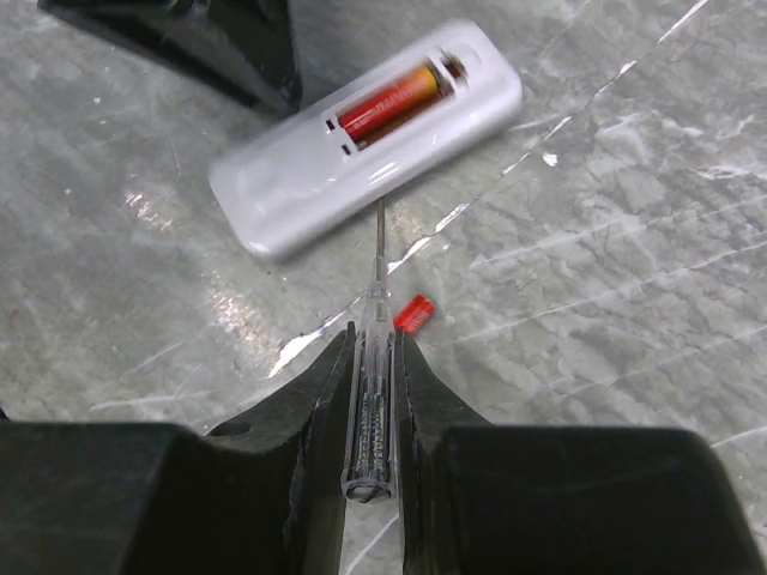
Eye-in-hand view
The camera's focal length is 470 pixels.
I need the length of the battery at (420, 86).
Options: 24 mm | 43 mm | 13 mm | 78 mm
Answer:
43 mm
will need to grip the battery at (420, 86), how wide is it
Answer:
12 mm
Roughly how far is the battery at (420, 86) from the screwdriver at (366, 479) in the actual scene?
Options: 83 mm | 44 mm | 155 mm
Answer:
155 mm
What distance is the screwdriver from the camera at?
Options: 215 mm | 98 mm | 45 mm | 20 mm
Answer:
98 mm
